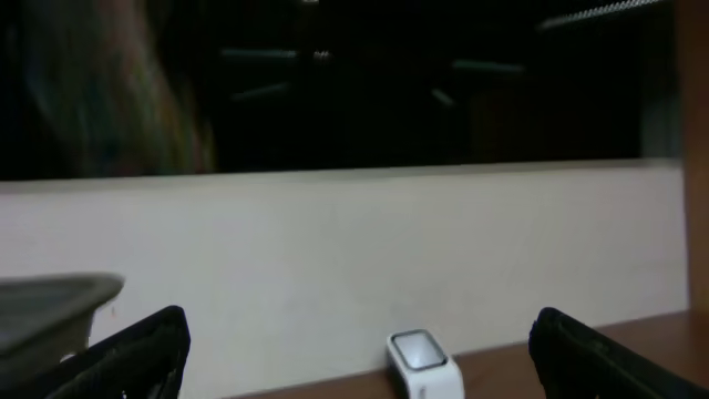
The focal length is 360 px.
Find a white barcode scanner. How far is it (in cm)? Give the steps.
Pixel: (427, 371)
Endpoints: (394, 371), (454, 361)
Span in pixels = sqrt((454 - 394)**2 + (371 - 361)**2) = 61 px
True span ~ 9.5 cm
Distance from the camera = focal length * true span / span in pixels = 360 * 9.5 / 61 = 56.1 cm
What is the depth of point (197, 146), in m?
0.593
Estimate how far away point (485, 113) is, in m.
0.746
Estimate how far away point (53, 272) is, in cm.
53.5
